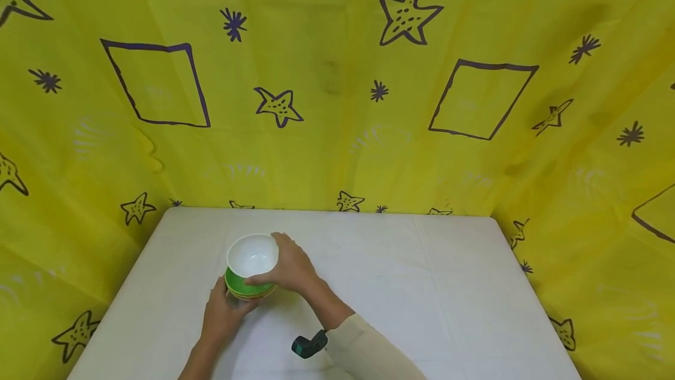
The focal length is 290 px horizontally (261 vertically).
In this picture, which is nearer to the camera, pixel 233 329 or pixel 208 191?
pixel 233 329

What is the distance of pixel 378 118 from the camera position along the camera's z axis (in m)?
0.610

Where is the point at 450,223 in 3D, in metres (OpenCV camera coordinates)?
(0.341, 0.112, 0.860)

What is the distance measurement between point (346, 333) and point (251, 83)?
0.518 meters

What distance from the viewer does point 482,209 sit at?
853mm

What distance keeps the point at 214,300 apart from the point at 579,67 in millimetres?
869

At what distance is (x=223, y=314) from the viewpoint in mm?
559

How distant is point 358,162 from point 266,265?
343 mm

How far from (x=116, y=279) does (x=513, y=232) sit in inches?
41.10

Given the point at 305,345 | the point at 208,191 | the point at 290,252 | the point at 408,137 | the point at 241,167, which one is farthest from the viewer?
the point at 208,191

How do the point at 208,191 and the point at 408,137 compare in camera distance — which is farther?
the point at 208,191

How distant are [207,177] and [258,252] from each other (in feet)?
0.897

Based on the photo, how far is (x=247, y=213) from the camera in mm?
859

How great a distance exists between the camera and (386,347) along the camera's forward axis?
17.06 inches

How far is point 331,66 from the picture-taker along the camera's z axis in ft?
1.627

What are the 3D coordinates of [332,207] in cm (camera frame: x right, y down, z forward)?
(-1.6, 5.7, 85.5)

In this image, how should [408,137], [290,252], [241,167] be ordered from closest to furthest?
[290,252] → [408,137] → [241,167]

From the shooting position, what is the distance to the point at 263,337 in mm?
612

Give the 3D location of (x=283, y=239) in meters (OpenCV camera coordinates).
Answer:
(-0.113, 0.114, 0.603)

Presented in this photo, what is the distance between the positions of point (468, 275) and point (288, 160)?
1.857 feet

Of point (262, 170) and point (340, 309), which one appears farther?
point (262, 170)

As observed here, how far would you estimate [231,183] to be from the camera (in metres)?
0.754

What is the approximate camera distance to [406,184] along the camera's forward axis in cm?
78.1
